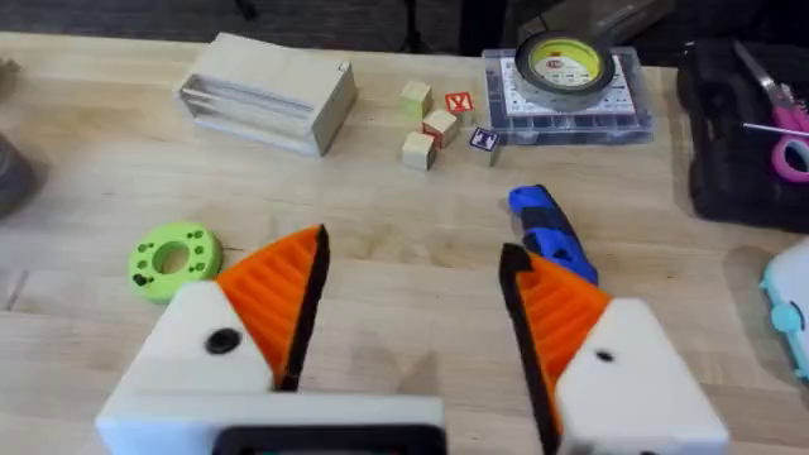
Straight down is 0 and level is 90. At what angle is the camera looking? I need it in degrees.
about 29 deg

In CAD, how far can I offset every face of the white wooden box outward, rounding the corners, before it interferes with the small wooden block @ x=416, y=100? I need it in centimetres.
about 5.9 centimeters

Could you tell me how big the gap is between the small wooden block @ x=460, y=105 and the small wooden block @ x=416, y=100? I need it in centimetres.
about 1.9 centimeters

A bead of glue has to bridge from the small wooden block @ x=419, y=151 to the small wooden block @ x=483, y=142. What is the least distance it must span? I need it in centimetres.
about 3.8 centimeters

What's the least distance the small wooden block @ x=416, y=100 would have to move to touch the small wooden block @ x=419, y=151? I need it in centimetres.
about 4.6 centimeters

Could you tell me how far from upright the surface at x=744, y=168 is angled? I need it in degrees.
about 82 deg

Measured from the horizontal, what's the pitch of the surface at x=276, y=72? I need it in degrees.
about 0 deg

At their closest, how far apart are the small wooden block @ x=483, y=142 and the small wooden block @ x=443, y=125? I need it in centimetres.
about 2.4 centimeters

